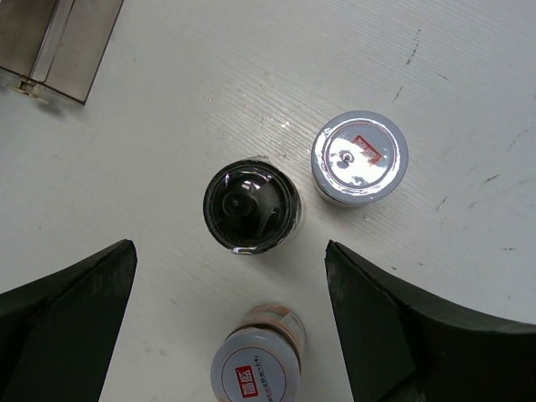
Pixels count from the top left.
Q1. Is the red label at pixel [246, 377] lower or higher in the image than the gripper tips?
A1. lower

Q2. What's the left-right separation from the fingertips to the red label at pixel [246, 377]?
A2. right 0.007 m

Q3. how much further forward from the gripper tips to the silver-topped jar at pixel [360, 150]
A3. 0.094 m

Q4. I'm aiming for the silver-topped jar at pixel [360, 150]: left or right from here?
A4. right

